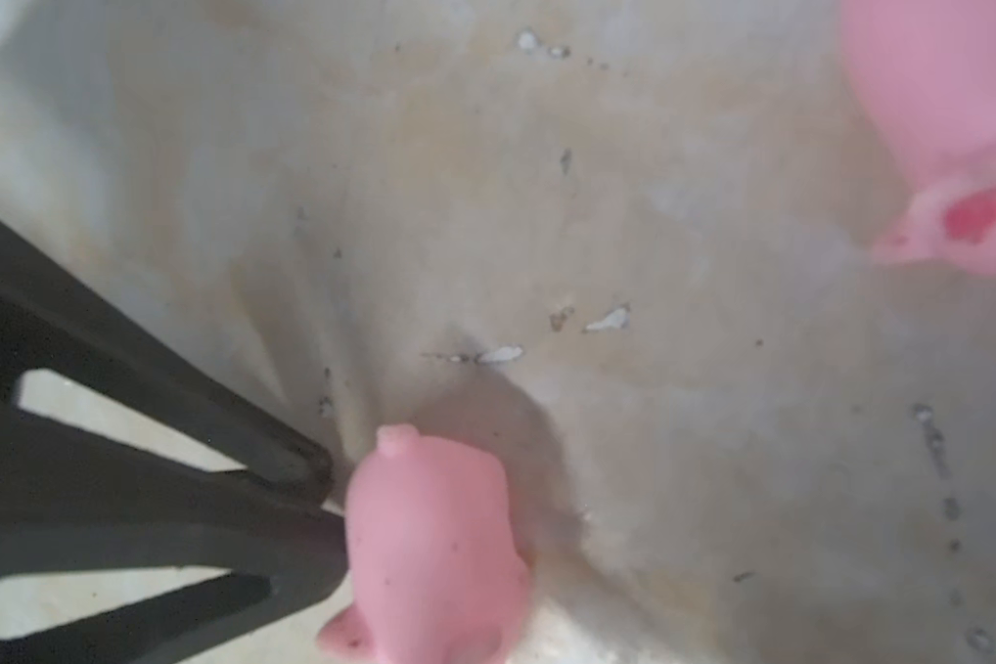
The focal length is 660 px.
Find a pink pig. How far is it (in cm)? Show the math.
Pixel: (442, 577)
Edge pixels: (348, 544), (530, 582)
Size in pixels = sqrt((530 - 348)**2 + (582 - 544)**2) = 186 px
Actual size ~ 3.3 cm
Depth = focal length * actual size / size in pixels = 660 * 3.3 / 186 = 11.7 cm
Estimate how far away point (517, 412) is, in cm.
12.5
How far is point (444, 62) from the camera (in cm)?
12.3
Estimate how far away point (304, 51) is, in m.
0.137
